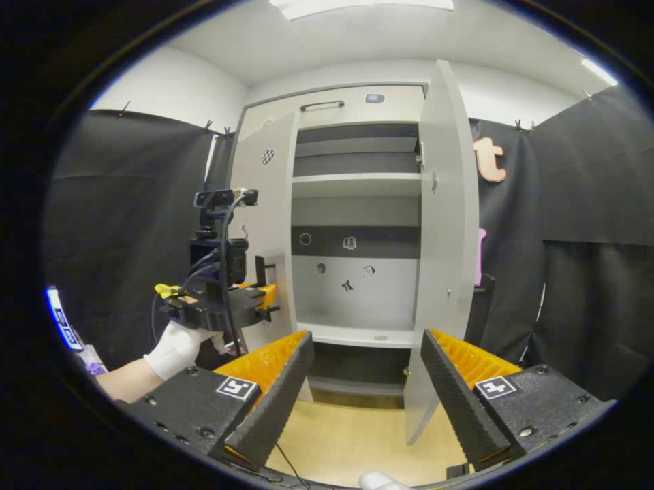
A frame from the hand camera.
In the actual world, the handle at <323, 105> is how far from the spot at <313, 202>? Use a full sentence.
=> The handle at <323, 105> and the spot at <313, 202> sit about 17.0 inches from each other.
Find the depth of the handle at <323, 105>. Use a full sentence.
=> The handle at <323, 105> appears at a camera distance of 18.4 inches.
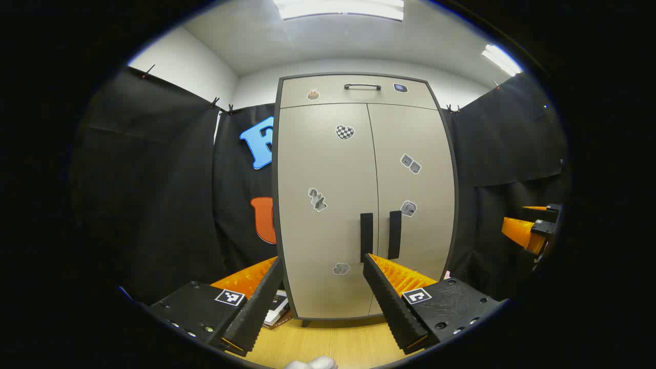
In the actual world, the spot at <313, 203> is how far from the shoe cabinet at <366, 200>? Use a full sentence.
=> The spot at <313, 203> and the shoe cabinet at <366, 200> sit about 5.3 inches from each other.
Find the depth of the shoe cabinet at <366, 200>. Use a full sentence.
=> The shoe cabinet at <366, 200> appears at a camera distance of 16.0 inches.
